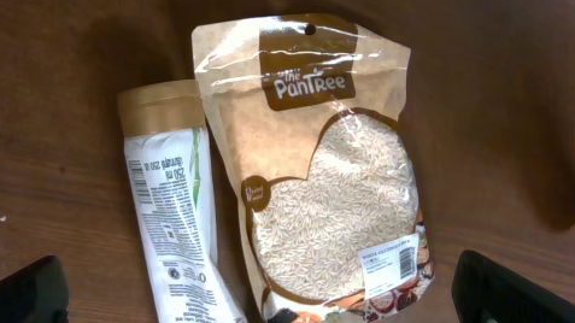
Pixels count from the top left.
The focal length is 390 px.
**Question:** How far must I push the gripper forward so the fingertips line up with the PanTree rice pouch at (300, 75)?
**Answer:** 0.193 metres

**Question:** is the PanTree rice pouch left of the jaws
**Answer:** No

